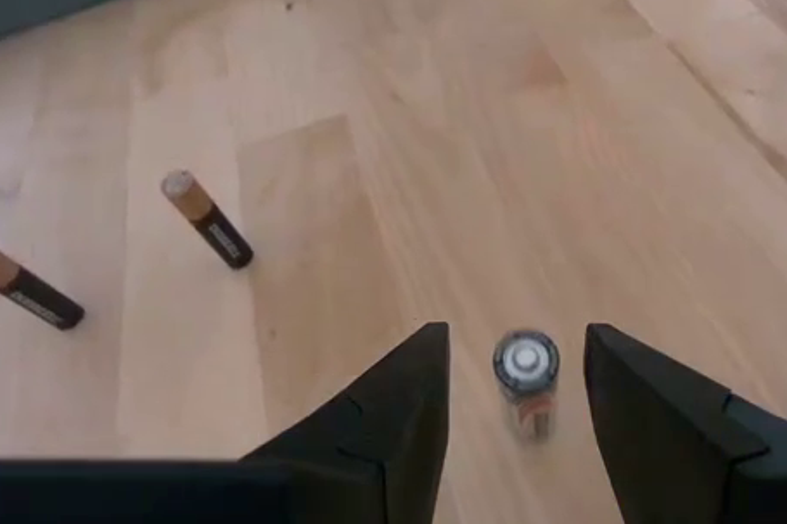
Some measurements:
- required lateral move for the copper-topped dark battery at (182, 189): left
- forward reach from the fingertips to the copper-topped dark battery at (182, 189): 6.6 centimetres
